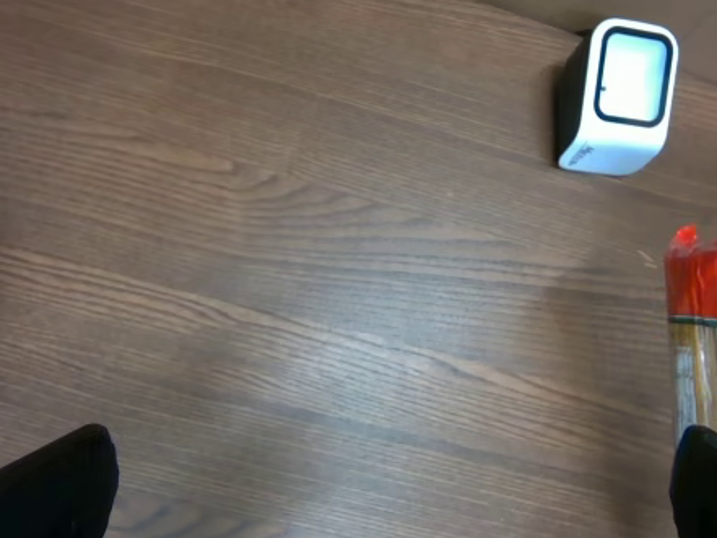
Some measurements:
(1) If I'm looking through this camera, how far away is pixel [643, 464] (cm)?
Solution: 46.4 centimetres.
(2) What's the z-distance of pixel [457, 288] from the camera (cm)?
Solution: 47.7 centimetres.
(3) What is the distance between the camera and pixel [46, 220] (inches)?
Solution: 17.3 inches.
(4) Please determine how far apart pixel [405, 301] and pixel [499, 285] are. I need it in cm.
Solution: 9.1 centimetres.
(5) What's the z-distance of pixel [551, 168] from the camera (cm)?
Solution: 51.9 centimetres.
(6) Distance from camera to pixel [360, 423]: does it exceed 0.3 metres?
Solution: Yes.
